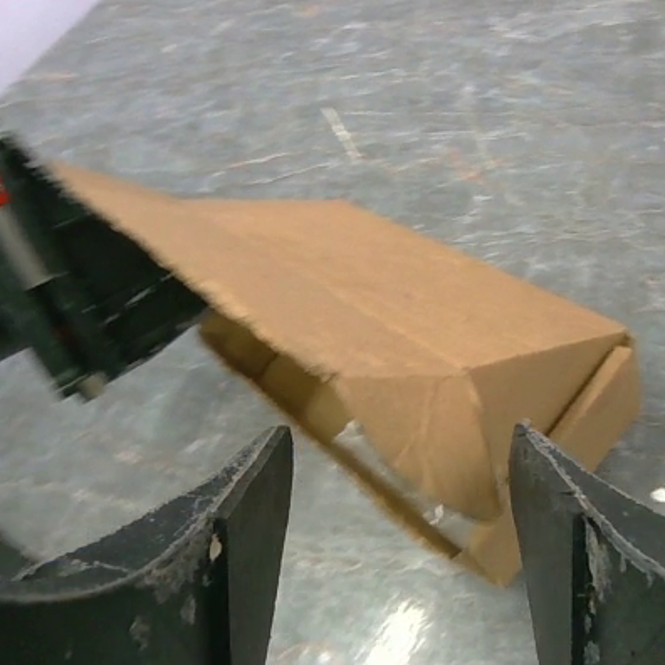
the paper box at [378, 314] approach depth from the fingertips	0.049 m
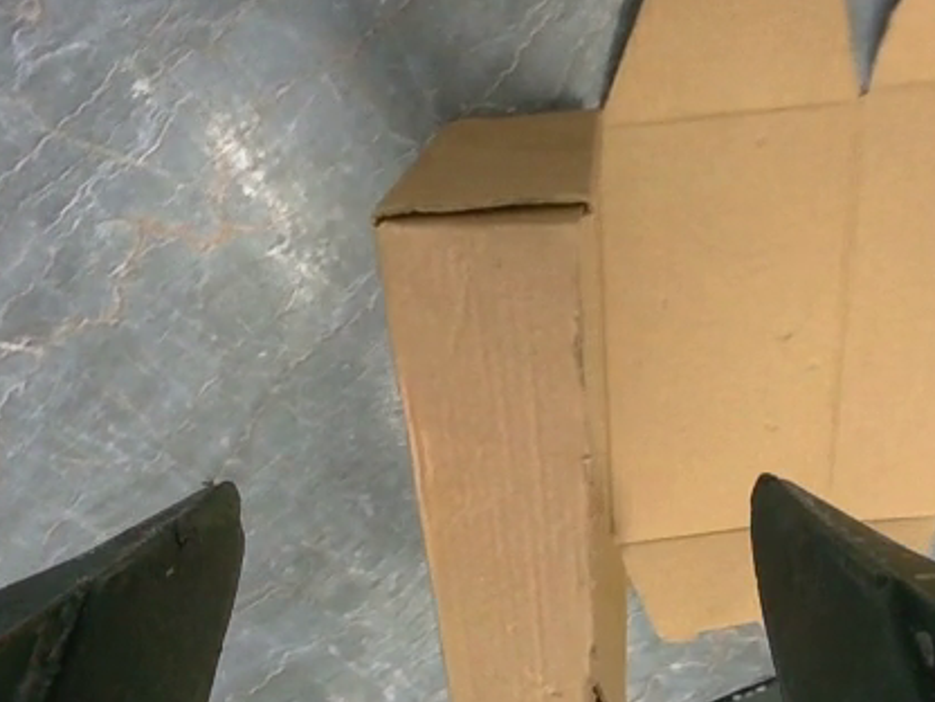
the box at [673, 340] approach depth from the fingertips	0.140 m
